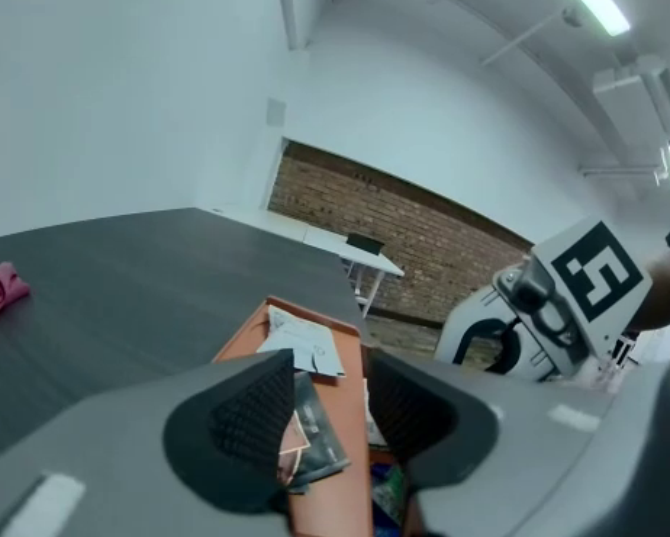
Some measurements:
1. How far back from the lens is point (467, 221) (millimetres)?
Roughly 1962 mm
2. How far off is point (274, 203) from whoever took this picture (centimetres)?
Roughly 176.8 cm
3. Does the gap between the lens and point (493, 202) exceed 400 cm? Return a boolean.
False
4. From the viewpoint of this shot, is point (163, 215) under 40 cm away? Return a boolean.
False
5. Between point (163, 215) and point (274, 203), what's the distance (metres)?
Roughly 1.180 m
